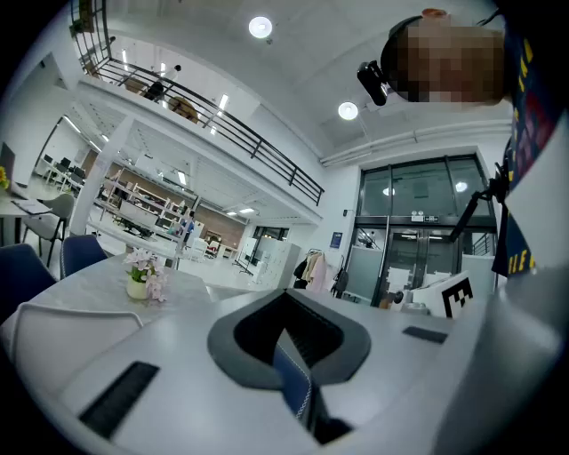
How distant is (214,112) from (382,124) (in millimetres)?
4502

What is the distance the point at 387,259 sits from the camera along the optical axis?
2612mm

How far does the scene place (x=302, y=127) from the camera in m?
3.634

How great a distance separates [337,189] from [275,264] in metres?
3.135

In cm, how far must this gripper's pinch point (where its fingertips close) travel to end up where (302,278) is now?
320.1

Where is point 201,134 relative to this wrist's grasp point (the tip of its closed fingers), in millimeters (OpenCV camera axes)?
(-1474, -1671, 1764)

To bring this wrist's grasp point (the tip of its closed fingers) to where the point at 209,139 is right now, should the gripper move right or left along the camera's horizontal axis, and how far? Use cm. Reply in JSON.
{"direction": "left", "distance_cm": 135.1}

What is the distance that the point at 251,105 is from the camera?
2.949 meters

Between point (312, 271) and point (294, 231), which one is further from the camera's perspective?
point (294, 231)

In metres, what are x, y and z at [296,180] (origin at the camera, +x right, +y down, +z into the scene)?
(0.338, -1.275, 3.656)

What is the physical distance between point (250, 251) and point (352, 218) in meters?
4.086

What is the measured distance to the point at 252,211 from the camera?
477.0cm

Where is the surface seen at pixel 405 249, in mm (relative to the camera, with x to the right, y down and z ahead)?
(2703, 520, 2368)

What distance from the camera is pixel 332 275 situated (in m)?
2.953

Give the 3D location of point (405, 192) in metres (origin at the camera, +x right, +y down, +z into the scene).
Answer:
(3.156, -0.877, 2.735)

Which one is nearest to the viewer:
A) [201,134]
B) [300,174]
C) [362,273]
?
[201,134]

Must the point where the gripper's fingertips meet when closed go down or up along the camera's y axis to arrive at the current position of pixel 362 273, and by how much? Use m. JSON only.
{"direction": "down", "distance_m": 1.107}

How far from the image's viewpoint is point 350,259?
3278mm

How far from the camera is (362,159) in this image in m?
3.669

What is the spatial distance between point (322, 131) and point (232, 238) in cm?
552.8

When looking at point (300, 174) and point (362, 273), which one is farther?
point (300, 174)

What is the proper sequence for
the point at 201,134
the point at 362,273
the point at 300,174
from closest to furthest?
the point at 201,134, the point at 362,273, the point at 300,174

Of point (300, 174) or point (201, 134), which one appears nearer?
point (201, 134)

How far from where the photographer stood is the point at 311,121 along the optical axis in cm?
367.0

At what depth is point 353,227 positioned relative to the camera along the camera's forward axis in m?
3.434

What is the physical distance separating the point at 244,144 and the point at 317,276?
11.556 ft

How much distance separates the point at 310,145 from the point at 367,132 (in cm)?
187.2
